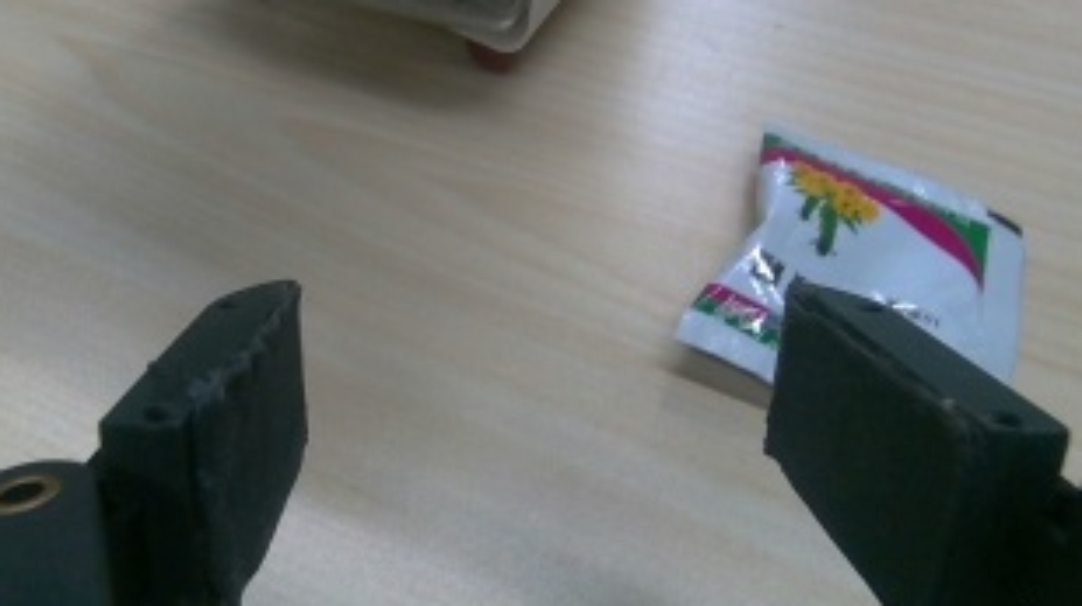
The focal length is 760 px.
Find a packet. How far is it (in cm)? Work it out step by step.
Location: (870, 232)
Endpoints: (745, 243), (1016, 340)
Apparent size = √((1016 - 745)² + (340 - 243)²) = 288 px
Physical size ≈ 6.6 cm
Distance from the camera = focal length · physical size / apparent size = 760 · 6.6 / 288 = 17.4 cm
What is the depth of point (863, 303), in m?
0.091
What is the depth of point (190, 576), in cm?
6.8
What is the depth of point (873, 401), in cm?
7.9
